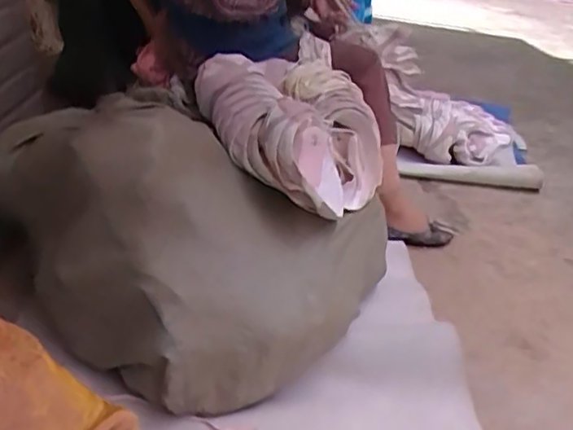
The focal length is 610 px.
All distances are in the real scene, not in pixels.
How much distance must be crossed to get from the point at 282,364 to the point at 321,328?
94mm

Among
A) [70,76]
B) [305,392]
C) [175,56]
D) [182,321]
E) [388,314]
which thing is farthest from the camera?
[70,76]

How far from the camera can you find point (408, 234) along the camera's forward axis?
1422mm

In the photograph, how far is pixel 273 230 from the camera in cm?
103.8

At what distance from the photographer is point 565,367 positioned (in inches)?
45.68

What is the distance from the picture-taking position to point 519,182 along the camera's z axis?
1765mm

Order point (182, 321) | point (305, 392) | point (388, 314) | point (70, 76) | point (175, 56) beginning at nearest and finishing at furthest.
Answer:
point (182, 321) < point (305, 392) < point (388, 314) < point (175, 56) < point (70, 76)

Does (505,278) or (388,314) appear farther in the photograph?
(505,278)

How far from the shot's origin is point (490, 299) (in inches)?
52.45

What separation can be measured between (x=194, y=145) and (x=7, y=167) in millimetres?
312

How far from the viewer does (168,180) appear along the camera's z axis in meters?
0.927

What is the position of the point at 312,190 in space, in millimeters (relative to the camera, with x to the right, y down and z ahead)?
(44, -42, 1015)

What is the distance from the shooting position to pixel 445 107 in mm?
1841

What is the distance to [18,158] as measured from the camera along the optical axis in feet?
3.259

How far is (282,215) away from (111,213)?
0.305 meters

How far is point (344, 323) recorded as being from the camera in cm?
102.9

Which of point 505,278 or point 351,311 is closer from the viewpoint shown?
point 351,311

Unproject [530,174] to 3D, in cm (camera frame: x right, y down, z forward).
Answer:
(70.9, -11.7, 176.2)

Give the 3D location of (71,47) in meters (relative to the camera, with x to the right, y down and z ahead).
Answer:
(-0.631, -0.491, 1.776)

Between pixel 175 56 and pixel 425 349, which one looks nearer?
pixel 425 349

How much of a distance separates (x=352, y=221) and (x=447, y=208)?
24.20 inches

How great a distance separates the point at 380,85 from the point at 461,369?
707mm

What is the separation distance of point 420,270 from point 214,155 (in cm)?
60.4
